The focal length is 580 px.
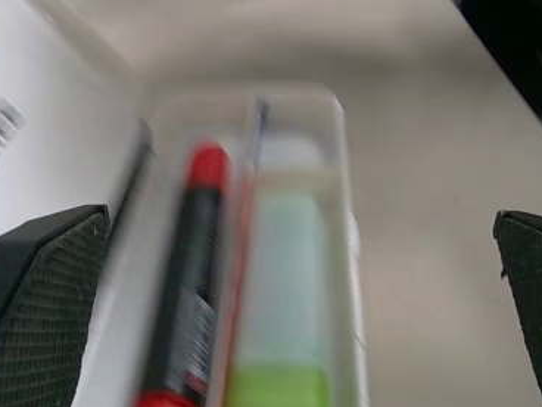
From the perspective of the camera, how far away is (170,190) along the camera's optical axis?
23.5cm

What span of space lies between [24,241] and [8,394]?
22 millimetres

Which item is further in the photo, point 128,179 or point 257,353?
point 128,179

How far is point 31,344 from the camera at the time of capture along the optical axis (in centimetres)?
6.9

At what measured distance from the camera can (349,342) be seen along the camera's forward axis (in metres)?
0.173

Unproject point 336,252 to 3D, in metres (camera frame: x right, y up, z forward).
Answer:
(0.023, -0.017, 0.203)

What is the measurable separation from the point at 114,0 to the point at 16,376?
1.235 ft

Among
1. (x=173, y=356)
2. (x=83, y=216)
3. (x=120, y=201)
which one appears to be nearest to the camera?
(x=83, y=216)

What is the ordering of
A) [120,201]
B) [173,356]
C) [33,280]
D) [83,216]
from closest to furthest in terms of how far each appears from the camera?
1. [33,280]
2. [83,216]
3. [173,356]
4. [120,201]

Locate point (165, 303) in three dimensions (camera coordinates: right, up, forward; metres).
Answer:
(-0.032, -0.030, 0.176)

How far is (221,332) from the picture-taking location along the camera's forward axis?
174 millimetres

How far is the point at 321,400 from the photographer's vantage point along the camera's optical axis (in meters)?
0.152

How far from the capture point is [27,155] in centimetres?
19.8

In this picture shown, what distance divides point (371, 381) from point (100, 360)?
0.081 meters

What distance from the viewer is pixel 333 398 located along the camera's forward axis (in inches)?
6.31

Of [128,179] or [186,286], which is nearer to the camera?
[186,286]

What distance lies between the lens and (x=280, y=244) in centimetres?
20.2

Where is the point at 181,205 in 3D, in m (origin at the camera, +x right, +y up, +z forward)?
(-0.032, -0.001, 0.210)

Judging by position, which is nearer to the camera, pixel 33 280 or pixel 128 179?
pixel 33 280

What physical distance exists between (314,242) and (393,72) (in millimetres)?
141

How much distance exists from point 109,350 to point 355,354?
0.247 ft

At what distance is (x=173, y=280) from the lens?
0.183m
